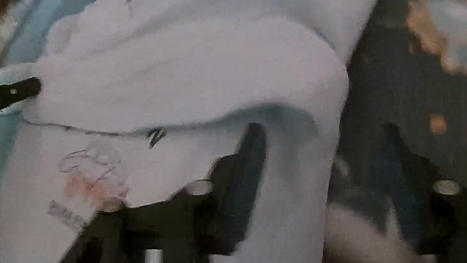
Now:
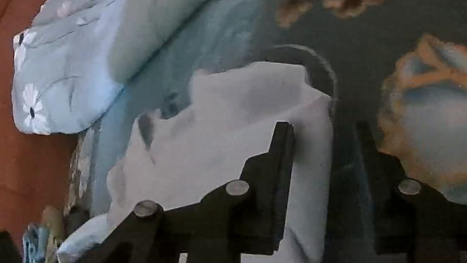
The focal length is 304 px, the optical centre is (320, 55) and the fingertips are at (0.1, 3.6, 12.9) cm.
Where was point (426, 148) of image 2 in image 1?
[441, 22]
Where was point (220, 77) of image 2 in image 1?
out of view
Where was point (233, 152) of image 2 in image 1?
[255, 11]
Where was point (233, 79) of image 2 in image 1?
out of view
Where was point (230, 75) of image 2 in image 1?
out of view
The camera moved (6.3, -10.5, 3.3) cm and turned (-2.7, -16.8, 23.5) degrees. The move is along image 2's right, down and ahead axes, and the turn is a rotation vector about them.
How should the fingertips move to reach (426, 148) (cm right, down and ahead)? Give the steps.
Match in image 1: (441, 22)
Lens distortion: noticeable, but triangulation still works here
With the camera's turn undone = (441, 22) rotated by (2.7, 16.8, -23.5) degrees = (528, -74)
Disparity in y = -74 - 148 = -222 px
Pixels from centre = -74 - 55 = -129 px
Depth = (focal length × move down - pixels from centre × move ahead) / disparity = (304 × (-10.5) - (-129) × 3.3) / (-222) = (-3192 - (-425.7)) / (-222) = -2766.3 / (-222) = 12.5 cm
Right of the camera ≈ 4.7 cm
Down from the camera ≈ 4.1 cm
From the fingertips = (right, down, depth) - fingertips = (4.7, 4.1, 12.5) - (0.1, 3.6, 12.9) = (4.6, 0.5, -0.4) cm
Would closing now pinch that exact spot? maybe
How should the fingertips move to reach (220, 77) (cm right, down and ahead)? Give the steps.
Match in image 1: out of view, so can't triangulate
Estimated depth ≈ 20.0 cm
Right of the camera ≈ -6.9 cm
Down from the camera ≈ 1.5 cm
From the fingertips = (right, down, depth) - fingertips = (-6.9, 1.5, 20.0) - (0.1, 3.6, 12.9) = (-7.0, -2.1, 7.1) cm
Would closing now pinch that exact spot? no
